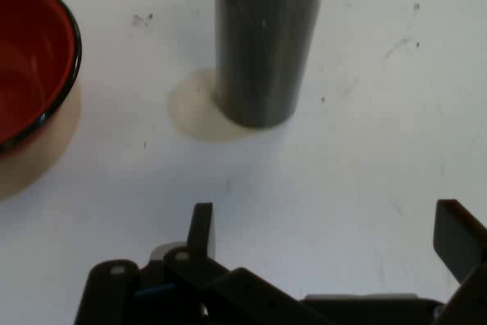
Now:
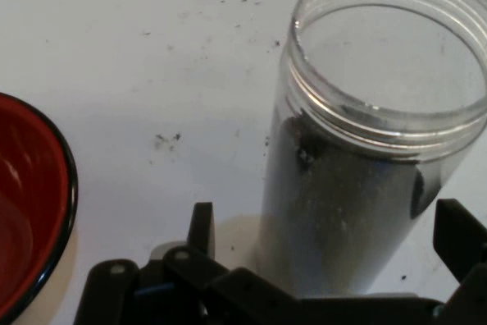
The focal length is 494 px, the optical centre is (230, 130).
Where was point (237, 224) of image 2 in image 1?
[201, 74]
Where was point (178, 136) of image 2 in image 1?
[151, 16]
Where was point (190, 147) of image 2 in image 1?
[161, 23]
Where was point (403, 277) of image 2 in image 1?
[322, 99]
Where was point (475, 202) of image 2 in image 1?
[377, 48]
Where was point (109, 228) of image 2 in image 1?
[104, 82]
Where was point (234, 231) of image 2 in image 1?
[199, 79]
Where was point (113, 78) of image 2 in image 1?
out of view
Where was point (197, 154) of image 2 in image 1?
[167, 28]
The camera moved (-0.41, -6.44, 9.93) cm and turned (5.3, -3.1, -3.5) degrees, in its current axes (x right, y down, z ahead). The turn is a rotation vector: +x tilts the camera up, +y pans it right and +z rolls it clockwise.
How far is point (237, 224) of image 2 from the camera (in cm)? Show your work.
Same point in image 1: (201, 74)
Lens distortion: small
Without the rotation = (201, 74) rotated by (-5.3, 3.1, 3.5) degrees = (230, 119)
Disparity in y = 119 - 224 = -105 px
Pixels from centre = 119 - 130 = -11 px
Depth = (focal length * move down - pixels from centre * move ahead) / disparity = (494 * (-6.44) - (-11) * 9.93) / (-105) = (-3181.36 - (-109.23)) / (-105) = -3072.13 / (-105) = 29.3 cm
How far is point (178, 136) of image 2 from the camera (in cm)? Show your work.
Same point in image 1: (151, 16)
Lens distortion: small
Without the rotation = (151, 16) rotated by (-5.3, 3.1, 3.5) degrees = (185, 60)
Disparity in y = 60 - 136 = -76 px
Pixels from centre = 60 - 130 = -70 px
Depth = (focal length * move down - pixels from centre * move ahead) / disparity = (494 * (-6.44) - (-70) * 9.93) / (-76) = (-3181.36 - (-695.1)) / (-76) = -2486.26 / (-76) = 32.7 cm
